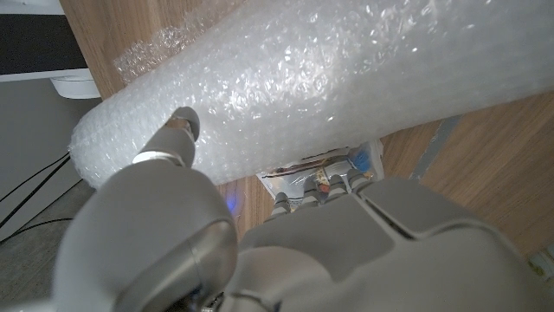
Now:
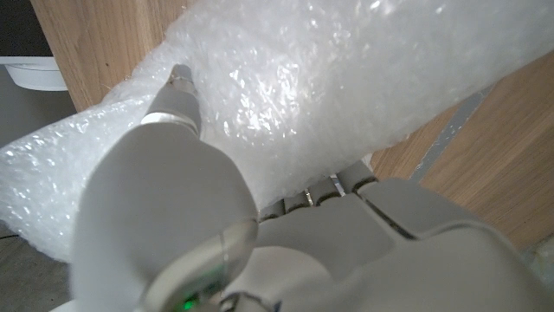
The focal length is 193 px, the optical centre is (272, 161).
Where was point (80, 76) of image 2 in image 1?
[107, 76]
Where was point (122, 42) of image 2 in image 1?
[138, 40]
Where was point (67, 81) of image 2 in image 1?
[97, 82]
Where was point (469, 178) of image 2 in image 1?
[493, 149]
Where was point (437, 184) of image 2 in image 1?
[456, 158]
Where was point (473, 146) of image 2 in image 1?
[494, 113]
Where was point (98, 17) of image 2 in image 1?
[117, 20]
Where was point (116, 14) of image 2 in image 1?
[132, 15]
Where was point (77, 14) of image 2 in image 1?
[101, 19]
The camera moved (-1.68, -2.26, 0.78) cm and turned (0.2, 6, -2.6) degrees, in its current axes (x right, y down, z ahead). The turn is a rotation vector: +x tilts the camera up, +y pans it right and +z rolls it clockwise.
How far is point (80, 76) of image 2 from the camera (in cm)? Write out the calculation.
Match in image 1: (107, 76)
Lens distortion: small, but non-square pixels can throw off triangulation
Depth ≈ 22.5 cm
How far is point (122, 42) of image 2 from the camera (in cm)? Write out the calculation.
Match in image 1: (138, 40)
Lens distortion: small, but non-square pixels can throw off triangulation
Depth ≈ 20.1 cm
